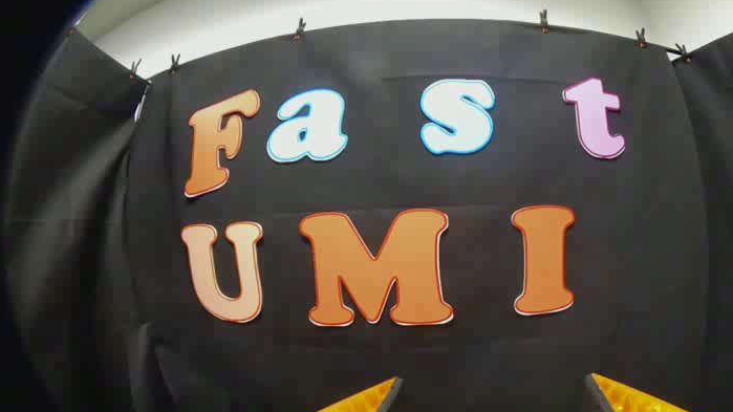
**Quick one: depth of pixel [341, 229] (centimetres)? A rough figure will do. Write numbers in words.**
eighty-one centimetres

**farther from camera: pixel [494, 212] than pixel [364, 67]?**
no

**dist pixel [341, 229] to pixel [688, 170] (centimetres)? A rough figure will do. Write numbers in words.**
one hundred four centimetres

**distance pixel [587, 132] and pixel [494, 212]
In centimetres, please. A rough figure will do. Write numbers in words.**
thirty-eight centimetres

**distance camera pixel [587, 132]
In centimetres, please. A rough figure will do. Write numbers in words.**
seventy-seven centimetres

